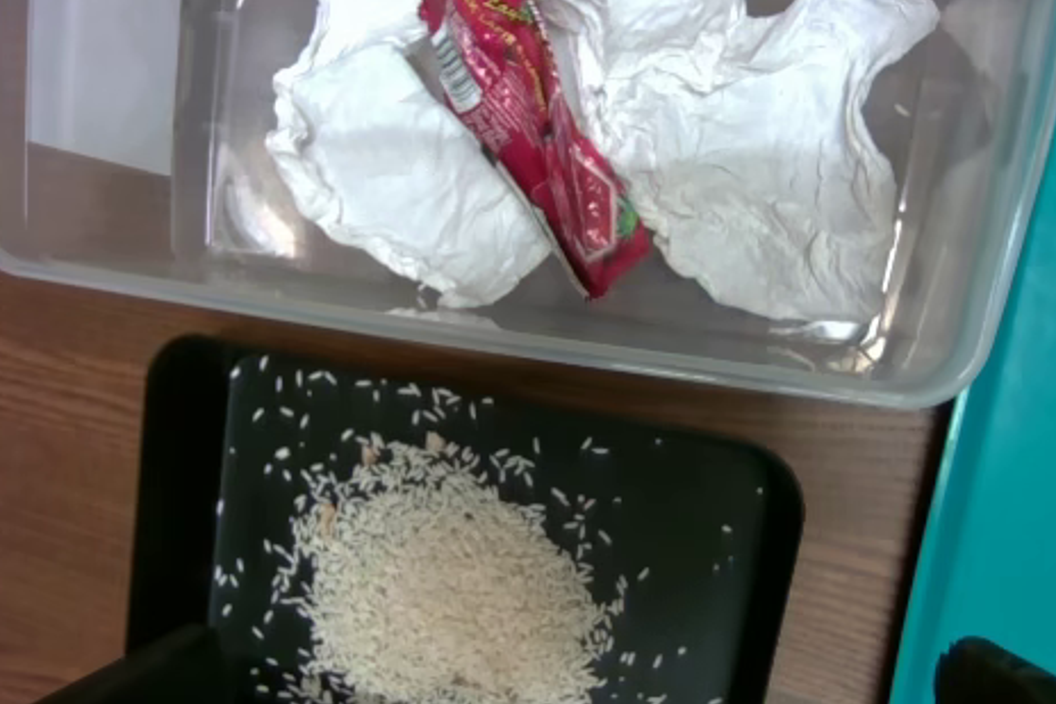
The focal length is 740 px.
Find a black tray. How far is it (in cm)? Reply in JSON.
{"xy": [693, 484], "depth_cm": 30.2}
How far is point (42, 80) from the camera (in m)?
0.251
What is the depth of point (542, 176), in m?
0.266
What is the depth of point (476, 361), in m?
0.318
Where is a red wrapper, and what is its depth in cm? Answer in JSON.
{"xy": [490, 46], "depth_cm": 26.8}
